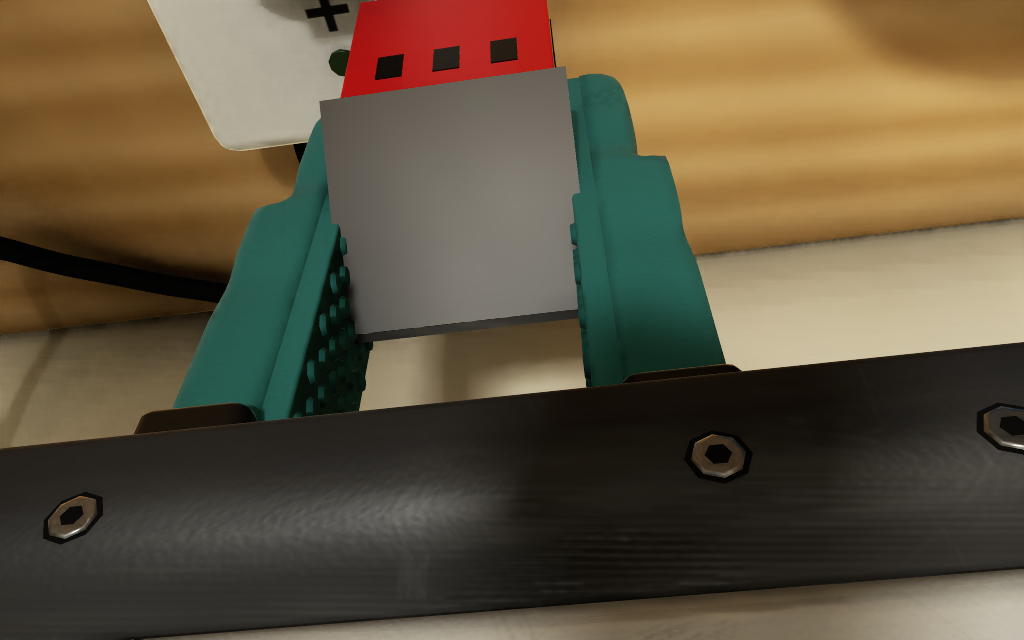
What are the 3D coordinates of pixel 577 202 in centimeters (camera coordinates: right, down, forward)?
(0.9, -1.6, 11.2)

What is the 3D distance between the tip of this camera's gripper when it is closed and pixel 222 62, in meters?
0.058

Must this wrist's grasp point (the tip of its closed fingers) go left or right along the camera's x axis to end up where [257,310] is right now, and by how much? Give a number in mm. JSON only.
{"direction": "left", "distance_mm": 25}

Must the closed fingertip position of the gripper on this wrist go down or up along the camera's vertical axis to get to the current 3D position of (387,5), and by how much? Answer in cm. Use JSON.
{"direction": "up", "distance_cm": 2.1}

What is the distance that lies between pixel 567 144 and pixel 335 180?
3.3 centimetres

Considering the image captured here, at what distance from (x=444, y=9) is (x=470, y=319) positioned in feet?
0.182

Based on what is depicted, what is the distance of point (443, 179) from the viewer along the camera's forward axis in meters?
0.115

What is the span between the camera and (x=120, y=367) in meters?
0.246

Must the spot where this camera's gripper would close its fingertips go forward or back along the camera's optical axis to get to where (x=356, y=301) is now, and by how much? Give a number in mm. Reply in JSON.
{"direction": "back", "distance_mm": 33}

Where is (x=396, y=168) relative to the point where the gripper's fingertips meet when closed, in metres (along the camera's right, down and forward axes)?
(-0.009, 0.011, -0.033)

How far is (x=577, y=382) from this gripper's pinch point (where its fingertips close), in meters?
0.088

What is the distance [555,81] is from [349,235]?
0.036 m

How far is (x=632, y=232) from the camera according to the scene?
10.4 centimetres

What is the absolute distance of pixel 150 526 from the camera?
63mm

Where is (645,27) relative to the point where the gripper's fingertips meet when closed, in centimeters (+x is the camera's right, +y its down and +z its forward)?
(3.7, -3.4, 3.8)

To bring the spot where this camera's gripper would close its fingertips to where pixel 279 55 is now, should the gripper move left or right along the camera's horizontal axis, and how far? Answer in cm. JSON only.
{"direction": "left", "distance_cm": 4.0}

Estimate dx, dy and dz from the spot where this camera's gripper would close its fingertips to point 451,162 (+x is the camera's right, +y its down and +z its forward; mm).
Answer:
(-2, 10, -34)

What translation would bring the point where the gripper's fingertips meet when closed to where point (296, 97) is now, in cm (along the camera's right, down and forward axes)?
(-3.8, -1.4, 2.4)

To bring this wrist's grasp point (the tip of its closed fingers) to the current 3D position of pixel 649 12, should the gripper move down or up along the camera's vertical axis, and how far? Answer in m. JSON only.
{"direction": "up", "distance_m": 0.037}

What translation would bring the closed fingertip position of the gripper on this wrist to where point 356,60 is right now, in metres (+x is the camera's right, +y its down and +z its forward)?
(-0.017, -0.008, -0.021)
